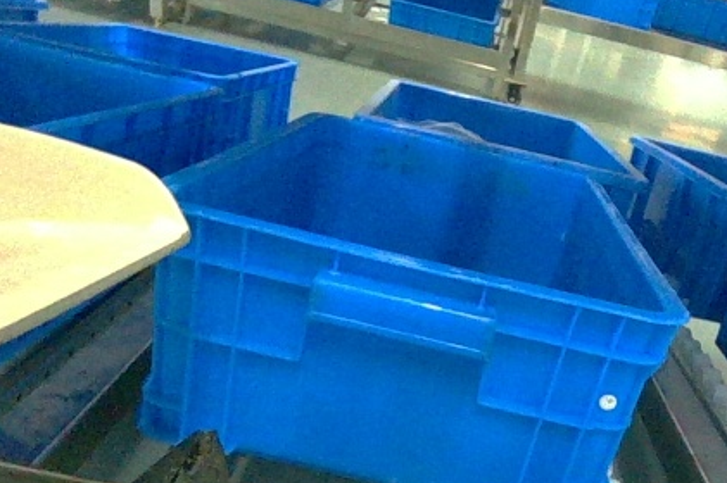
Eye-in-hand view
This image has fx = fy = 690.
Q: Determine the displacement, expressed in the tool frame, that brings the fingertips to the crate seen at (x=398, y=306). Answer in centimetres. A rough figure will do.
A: left by 3, down by 12, forward by 24
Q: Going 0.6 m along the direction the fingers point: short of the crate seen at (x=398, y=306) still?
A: Nope.
